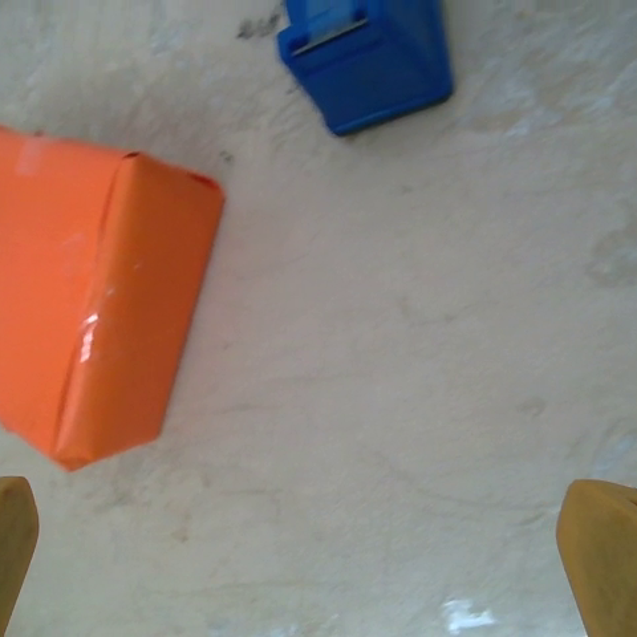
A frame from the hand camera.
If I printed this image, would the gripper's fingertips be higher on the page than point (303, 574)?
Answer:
Yes
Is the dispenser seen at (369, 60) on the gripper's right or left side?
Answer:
Right
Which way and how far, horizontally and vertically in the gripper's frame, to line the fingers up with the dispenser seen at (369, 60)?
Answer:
2.7 centimeters to the right, 7.0 centimeters up
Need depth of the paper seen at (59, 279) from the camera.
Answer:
24.9 centimeters
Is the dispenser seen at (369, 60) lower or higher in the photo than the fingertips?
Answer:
Higher
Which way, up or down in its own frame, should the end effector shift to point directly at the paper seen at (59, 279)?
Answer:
Down
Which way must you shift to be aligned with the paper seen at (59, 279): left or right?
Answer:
Left
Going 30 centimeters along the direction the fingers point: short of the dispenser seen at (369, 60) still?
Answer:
No
